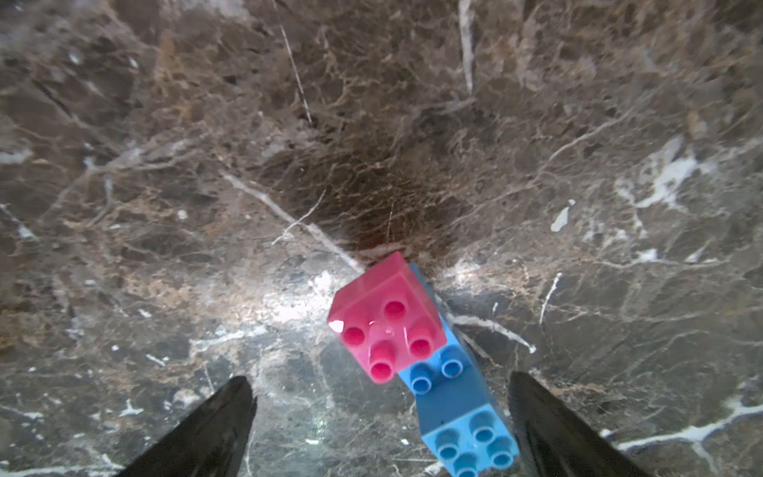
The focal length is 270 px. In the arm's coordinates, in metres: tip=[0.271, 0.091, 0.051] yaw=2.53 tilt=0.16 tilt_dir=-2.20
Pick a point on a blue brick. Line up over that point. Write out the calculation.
Blue brick: pixel (462, 426)
Where the gripper would land: (381, 388)
Offset right in the picture ~ 0.033 m
Offset up in the picture ~ -0.024 m
Picture right, in the arm's axes = (cos(yaw), sin(yaw)) = (cos(2.53), sin(2.53)) = (-0.819, 0.574)
Picture up, in the arm's axes = (-sin(yaw), cos(yaw)) = (-0.574, -0.819)
Move = offset right * picture right + offset up * picture up = 0.033 * (-0.819, 0.574) + (-0.024) * (-0.574, -0.819) = (-0.013, 0.039) m
New position = tip + move = (0.271, 0.091) + (-0.013, 0.039) = (0.258, 0.130) m
Length of the move = sqrt((-0.013)**2 + 0.039**2) = 0.041 m
Already lined up (within 0.02 m)? 0.041 >= 0.02, so no
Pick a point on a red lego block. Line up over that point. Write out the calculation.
Red lego block: pixel (385, 322)
Where the gripper would land: (381, 388)
Offset right in the picture ~ 0.001 m
Offset up in the picture ~ 0.024 m
Picture right, in the arm's axes = (cos(yaw), sin(yaw)) = (cos(2.53), sin(2.53)) = (-0.819, 0.574)
Picture up, in the arm's axes = (-sin(yaw), cos(yaw)) = (-0.574, -0.819)
Move = offset right * picture right + offset up * picture up = 0.001 * (-0.819, 0.574) + 0.024 * (-0.574, -0.819) = (-0.015, -0.019) m
New position = tip + move = (0.271, 0.091) + (-0.015, -0.019) = (0.256, 0.072) m
Length of the move = sqrt((-0.015)**2 + (-0.019)**2) = 0.024 m
Already lined up (within 0.02 m)? 0.024 >= 0.02, so no
